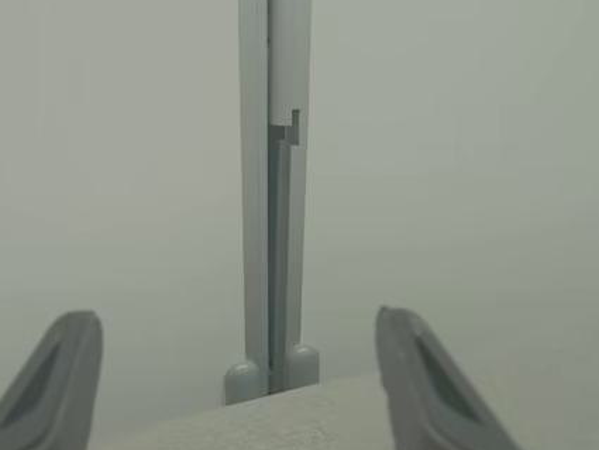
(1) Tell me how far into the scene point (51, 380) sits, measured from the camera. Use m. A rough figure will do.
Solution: 0.08
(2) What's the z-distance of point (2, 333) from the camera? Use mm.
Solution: 604
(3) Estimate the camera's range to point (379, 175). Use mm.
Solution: 757
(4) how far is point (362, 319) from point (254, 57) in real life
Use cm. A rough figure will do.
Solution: 32
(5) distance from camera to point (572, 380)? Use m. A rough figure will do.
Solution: 0.46
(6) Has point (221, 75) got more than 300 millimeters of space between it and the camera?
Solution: yep
